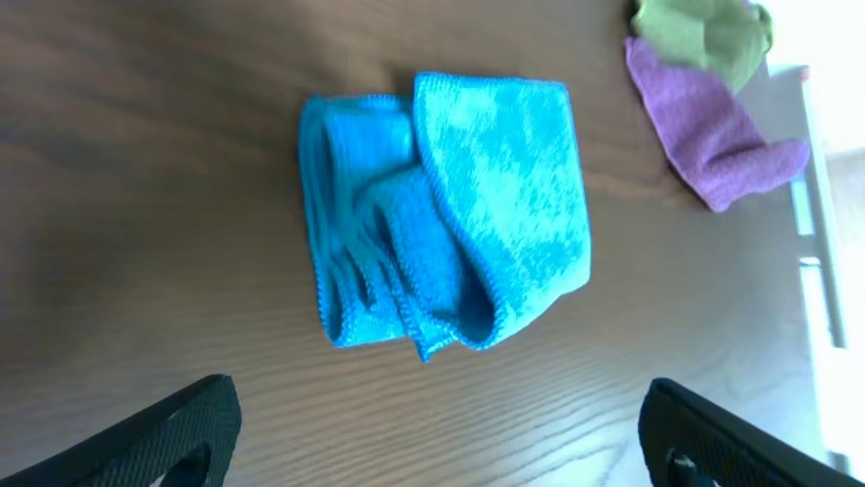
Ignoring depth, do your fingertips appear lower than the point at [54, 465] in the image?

no

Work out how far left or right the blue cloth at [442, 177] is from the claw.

4mm right

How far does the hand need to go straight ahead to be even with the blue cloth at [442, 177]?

111mm

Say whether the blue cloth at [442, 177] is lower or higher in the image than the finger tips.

higher

